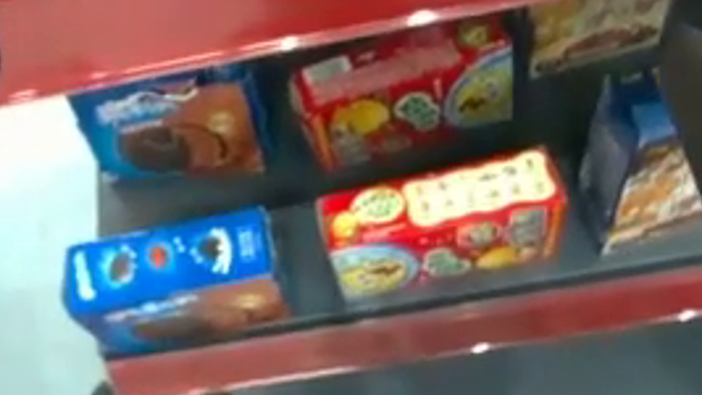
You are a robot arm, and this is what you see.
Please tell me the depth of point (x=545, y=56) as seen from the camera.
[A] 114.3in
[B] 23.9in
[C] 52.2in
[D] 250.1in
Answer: [B] 23.9in
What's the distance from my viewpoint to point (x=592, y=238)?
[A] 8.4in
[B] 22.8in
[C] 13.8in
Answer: [B] 22.8in
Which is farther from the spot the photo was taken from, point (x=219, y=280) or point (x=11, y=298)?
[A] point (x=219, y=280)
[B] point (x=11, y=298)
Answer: [B] point (x=11, y=298)
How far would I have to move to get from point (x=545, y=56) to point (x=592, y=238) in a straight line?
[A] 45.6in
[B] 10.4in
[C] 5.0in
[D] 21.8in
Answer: [C] 5.0in
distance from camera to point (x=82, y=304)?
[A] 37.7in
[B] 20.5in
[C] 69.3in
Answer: [B] 20.5in
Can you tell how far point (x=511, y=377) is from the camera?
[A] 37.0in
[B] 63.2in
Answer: [A] 37.0in
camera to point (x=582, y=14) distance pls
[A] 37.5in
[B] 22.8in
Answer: [B] 22.8in
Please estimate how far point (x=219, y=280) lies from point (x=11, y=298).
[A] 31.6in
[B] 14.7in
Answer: [A] 31.6in
